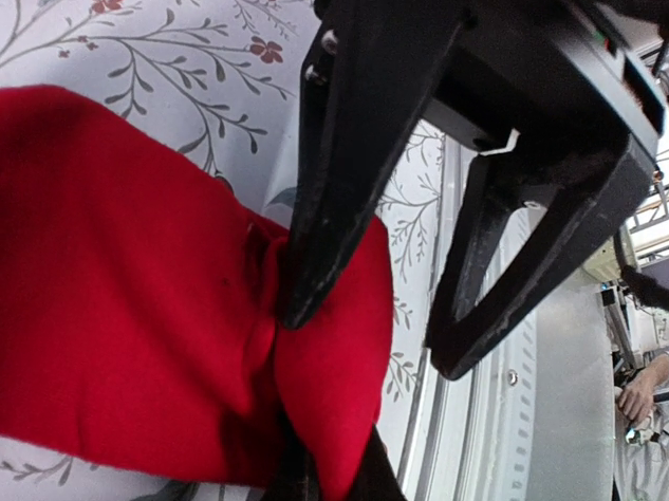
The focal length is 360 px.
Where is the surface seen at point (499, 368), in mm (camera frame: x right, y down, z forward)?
(92, 66, 180)

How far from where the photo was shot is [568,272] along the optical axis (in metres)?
0.08

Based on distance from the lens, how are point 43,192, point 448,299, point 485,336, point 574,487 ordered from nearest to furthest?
point 43,192, point 485,336, point 448,299, point 574,487

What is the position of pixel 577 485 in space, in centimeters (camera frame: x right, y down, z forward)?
(23.6, 23.0, 24.4)

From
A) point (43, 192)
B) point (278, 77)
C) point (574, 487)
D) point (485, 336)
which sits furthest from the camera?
point (574, 487)

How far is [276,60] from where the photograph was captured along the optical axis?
14.3cm

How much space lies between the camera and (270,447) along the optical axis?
8.2 cm

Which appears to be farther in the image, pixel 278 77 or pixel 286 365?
pixel 278 77

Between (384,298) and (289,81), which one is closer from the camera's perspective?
(384,298)

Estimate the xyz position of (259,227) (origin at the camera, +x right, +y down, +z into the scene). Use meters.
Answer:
(-0.021, -0.006, 0.100)

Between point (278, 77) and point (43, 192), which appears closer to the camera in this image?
point (43, 192)

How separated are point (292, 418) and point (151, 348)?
1.37 inches

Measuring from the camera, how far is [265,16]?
0.15 meters

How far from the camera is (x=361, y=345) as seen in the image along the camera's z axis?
0.265ft

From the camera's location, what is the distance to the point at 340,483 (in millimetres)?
61

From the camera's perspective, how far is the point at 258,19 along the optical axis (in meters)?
0.14

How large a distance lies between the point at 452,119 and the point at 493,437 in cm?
15.7

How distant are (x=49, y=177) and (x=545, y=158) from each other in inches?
5.04

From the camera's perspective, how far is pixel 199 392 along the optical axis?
0.07m

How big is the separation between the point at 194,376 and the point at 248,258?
34 mm

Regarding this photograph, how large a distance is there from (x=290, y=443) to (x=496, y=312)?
5.9cm

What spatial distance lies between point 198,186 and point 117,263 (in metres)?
0.03

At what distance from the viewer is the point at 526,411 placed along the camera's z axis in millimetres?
194
